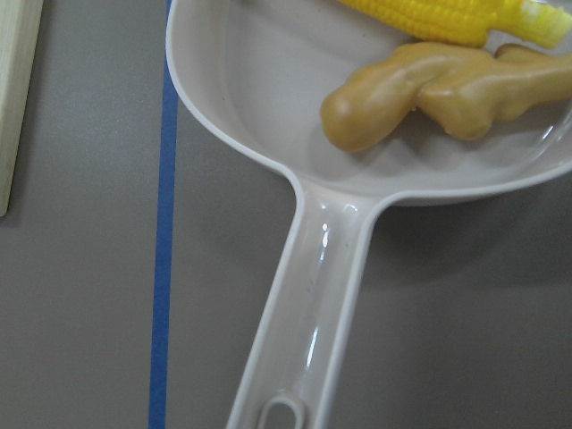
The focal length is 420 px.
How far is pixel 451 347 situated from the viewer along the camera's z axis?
0.204m

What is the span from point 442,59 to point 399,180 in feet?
0.200

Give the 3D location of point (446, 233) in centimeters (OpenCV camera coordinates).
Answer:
(8.2, 0.9, 21.3)

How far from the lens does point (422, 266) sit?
0.212 m

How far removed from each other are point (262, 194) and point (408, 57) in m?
0.103

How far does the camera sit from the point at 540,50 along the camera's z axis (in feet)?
0.653

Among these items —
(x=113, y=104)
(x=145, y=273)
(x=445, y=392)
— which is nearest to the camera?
(x=445, y=392)

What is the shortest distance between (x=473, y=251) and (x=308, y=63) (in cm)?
13.7

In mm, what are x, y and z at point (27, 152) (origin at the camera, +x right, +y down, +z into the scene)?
(-168, -42, 269)

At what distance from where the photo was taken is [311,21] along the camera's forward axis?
24.4 cm

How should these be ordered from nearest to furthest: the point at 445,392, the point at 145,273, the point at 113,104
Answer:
the point at 445,392
the point at 145,273
the point at 113,104

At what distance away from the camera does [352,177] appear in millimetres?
222

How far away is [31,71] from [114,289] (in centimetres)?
16.2

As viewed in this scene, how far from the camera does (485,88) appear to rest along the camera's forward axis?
7.45 inches

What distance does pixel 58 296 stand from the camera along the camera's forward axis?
24.8 centimetres

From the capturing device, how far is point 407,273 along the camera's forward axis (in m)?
0.213

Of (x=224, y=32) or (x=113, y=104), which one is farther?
(x=113, y=104)

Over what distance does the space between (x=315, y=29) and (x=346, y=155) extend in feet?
0.259

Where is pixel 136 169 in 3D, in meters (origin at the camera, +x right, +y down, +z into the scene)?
(-0.091, -0.029, 0.253)

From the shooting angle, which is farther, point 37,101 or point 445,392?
point 37,101

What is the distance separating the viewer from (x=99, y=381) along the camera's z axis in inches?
9.25

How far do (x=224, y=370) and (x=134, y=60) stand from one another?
19.8cm

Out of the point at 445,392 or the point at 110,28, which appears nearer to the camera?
the point at 445,392
